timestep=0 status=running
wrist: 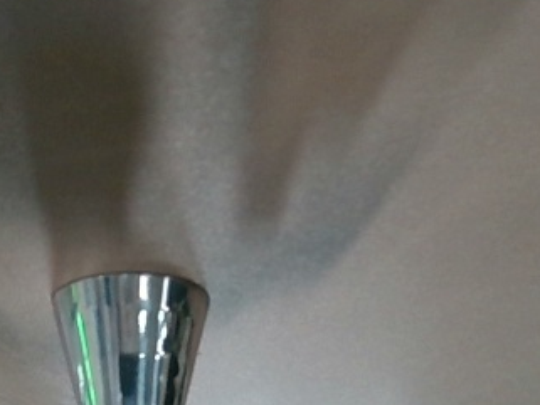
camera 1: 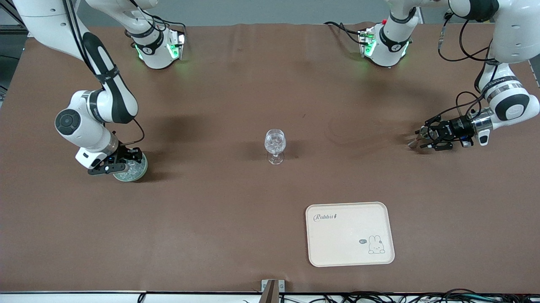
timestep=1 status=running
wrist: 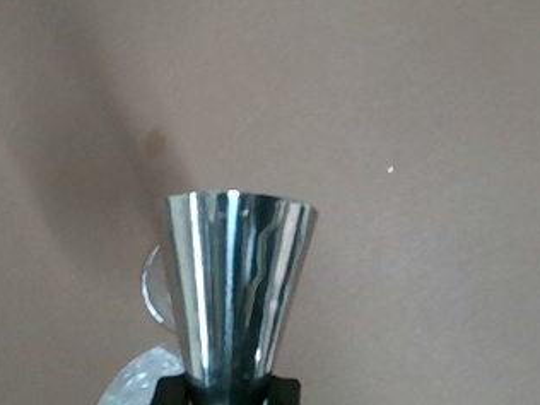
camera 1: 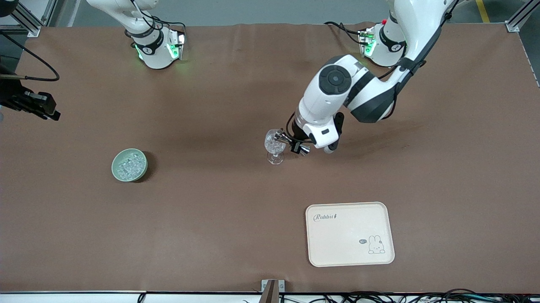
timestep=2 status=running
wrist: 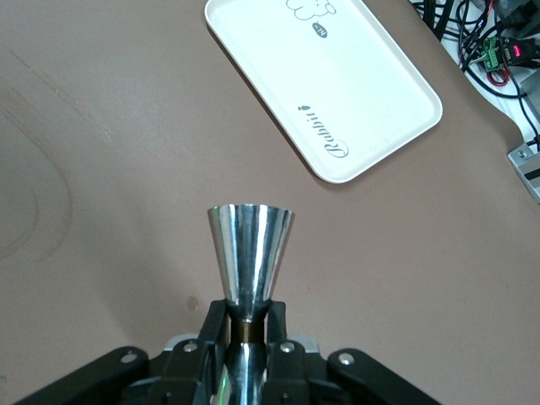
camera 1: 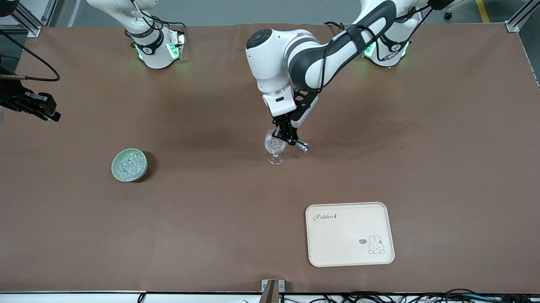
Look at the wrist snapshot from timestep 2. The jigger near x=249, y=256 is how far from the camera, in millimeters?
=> roughly 154 millimeters
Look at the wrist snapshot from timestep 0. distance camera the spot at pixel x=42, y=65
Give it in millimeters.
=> roughly 89 millimeters
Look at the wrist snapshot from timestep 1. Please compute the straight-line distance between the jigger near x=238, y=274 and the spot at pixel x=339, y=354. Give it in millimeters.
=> roughly 262 millimeters
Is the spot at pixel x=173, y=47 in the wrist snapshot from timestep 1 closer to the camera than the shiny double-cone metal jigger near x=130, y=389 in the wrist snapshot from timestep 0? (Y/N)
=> N
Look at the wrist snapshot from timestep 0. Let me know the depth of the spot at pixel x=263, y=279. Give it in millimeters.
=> roughly 161 millimeters
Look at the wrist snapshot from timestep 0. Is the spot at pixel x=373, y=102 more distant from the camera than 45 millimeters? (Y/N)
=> Y
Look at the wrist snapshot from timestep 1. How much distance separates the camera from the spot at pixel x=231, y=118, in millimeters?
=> roughly 351 millimeters
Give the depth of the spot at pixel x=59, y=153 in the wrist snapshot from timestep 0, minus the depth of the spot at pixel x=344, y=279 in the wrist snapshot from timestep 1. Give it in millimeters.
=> -279 millimeters
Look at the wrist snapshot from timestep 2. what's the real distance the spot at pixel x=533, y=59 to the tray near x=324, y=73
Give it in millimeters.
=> roughly 334 millimeters
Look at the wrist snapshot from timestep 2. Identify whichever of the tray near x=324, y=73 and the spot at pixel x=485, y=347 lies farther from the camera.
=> the tray near x=324, y=73
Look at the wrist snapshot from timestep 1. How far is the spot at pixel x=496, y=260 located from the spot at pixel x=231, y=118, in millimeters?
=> roughly 176 millimeters
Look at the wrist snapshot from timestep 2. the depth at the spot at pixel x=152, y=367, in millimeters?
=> roughly 114 millimeters
